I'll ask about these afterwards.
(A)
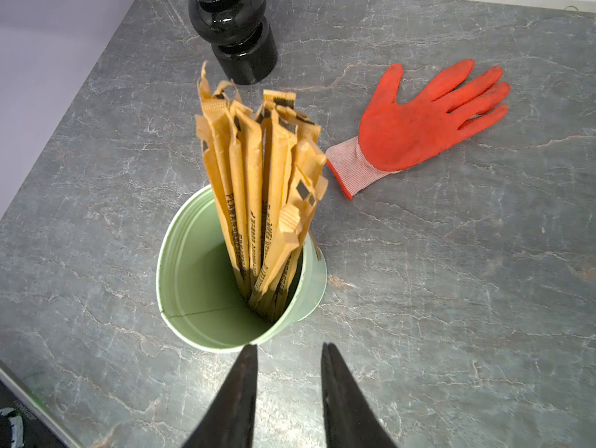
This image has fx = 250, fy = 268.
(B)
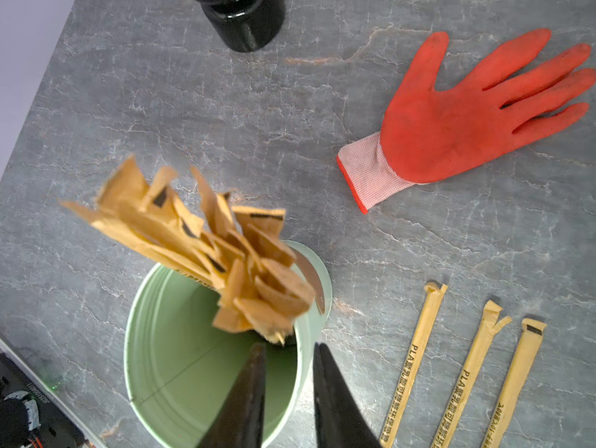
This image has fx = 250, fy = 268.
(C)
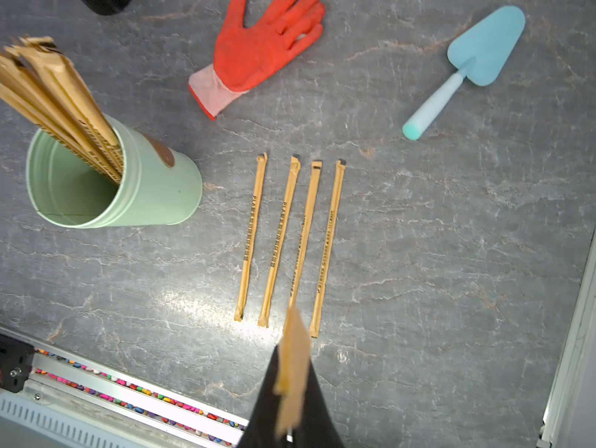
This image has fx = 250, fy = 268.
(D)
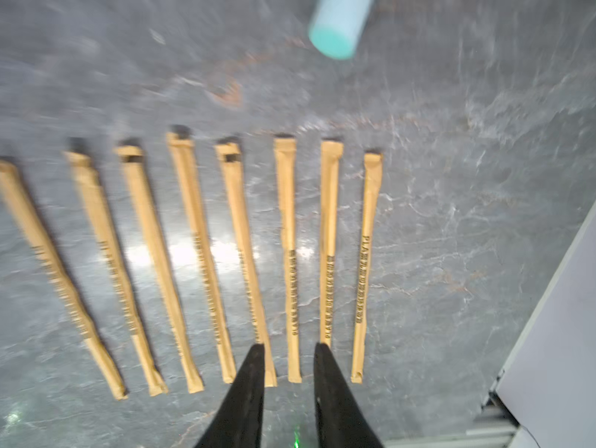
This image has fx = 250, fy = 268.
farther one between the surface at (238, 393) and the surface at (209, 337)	surface at (209, 337)
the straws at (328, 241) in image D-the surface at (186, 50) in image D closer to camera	surface at (186, 50) in image D
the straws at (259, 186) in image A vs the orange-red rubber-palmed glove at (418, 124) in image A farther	orange-red rubber-palmed glove
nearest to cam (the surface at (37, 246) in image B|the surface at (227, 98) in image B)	surface at (227, 98) in image B
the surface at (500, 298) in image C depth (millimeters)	356
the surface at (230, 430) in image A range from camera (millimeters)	64
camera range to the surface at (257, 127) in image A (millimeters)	108
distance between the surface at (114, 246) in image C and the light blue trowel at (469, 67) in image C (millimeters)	571
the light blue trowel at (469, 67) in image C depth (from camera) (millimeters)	345
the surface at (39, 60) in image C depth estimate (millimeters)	165
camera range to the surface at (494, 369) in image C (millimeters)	357
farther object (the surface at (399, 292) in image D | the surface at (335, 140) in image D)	surface at (399, 292) in image D
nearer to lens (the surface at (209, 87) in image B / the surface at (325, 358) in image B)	surface at (325, 358) in image B
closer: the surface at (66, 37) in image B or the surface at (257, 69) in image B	surface at (257, 69) in image B
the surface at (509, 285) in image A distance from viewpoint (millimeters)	266
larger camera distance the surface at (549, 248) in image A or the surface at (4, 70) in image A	surface at (4, 70) in image A
